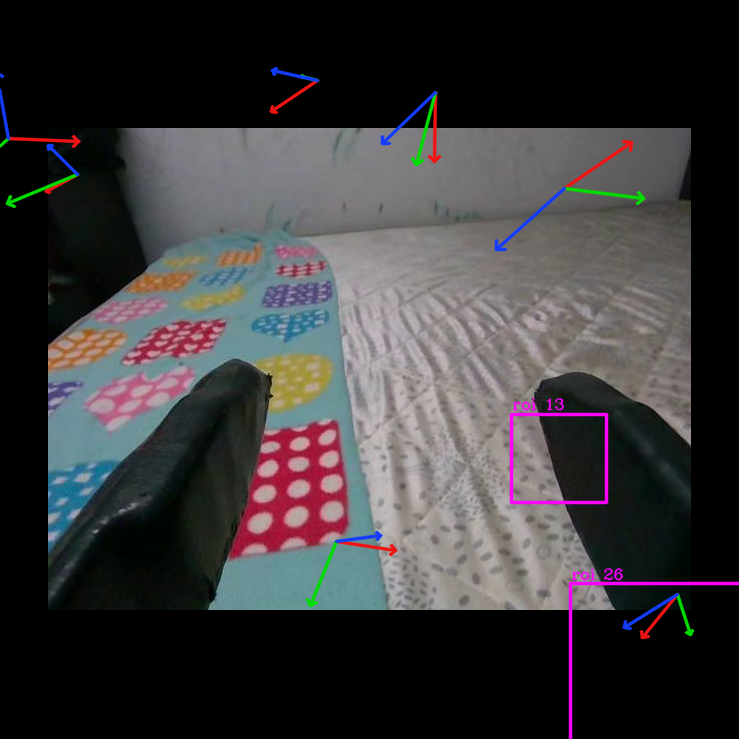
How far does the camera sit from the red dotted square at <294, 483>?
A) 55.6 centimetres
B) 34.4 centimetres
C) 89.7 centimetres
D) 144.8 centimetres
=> B) 34.4 centimetres
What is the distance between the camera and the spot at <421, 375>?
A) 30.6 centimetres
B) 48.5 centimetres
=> B) 48.5 centimetres
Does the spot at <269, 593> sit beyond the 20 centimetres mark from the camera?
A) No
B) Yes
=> B) Yes
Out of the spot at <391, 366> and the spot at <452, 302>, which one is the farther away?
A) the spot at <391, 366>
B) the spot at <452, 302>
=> B) the spot at <452, 302>
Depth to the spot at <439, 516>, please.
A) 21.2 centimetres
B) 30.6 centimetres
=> B) 30.6 centimetres
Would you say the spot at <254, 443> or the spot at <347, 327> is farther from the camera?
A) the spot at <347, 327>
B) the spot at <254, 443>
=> A) the spot at <347, 327>
